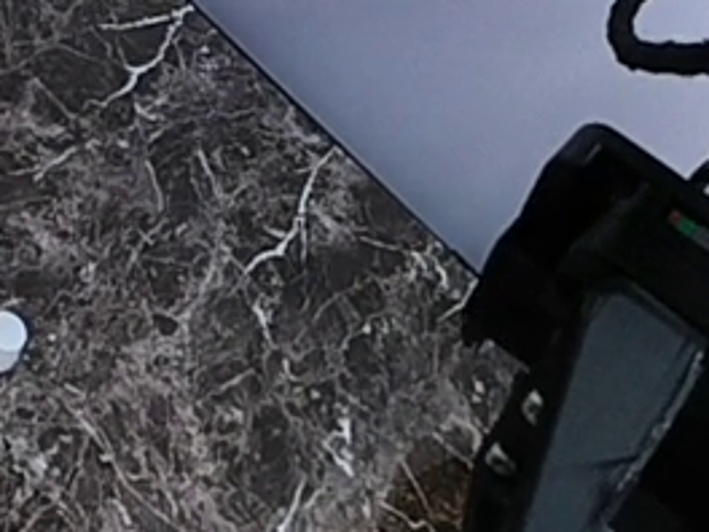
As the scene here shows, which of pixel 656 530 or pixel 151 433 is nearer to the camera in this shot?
pixel 656 530

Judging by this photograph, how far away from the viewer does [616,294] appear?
0.14 meters

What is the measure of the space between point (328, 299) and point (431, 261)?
0.14 metres

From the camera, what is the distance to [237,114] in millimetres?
716

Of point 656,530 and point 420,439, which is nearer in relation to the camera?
point 656,530

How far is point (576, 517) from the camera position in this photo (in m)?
0.12

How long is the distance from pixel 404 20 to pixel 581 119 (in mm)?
177

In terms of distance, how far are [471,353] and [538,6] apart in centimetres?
29.2

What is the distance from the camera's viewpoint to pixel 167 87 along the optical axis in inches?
26.75

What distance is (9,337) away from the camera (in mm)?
444

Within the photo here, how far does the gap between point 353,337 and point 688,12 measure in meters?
0.37

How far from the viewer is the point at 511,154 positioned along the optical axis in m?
0.81

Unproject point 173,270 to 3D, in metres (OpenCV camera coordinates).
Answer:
(-0.115, 0.002, 0.578)

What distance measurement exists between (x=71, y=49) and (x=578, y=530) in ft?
1.94

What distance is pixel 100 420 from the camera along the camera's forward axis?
47.7 cm

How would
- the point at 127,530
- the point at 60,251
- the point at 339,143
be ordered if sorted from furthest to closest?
the point at 339,143, the point at 60,251, the point at 127,530

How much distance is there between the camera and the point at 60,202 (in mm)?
546

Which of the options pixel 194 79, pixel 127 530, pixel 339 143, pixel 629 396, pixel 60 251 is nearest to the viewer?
pixel 629 396

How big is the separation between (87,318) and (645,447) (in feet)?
1.41

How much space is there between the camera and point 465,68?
2.578 feet

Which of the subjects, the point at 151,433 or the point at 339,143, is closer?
the point at 151,433

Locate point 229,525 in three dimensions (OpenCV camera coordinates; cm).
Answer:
(-7.1, 14.0, 49.0)

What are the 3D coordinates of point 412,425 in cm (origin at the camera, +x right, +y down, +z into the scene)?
(3.9, 11.0, 63.2)
